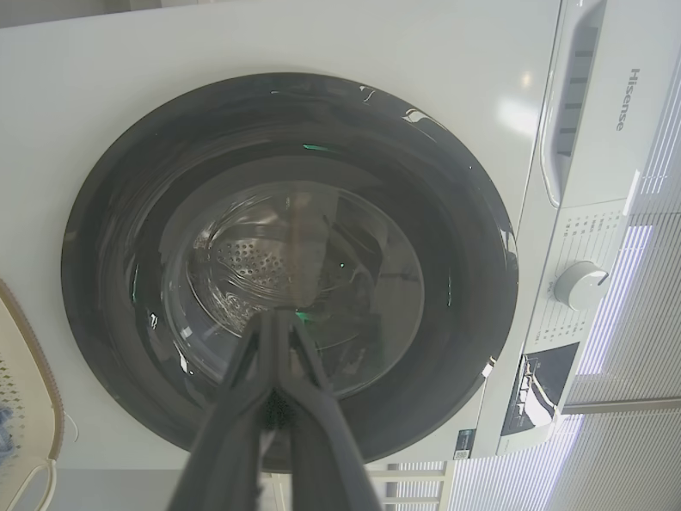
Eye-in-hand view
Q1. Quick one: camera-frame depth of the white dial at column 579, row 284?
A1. Around 0.472 m

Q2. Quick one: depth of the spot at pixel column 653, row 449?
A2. Around 1.738 m

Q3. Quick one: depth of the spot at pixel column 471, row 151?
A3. Around 0.399 m

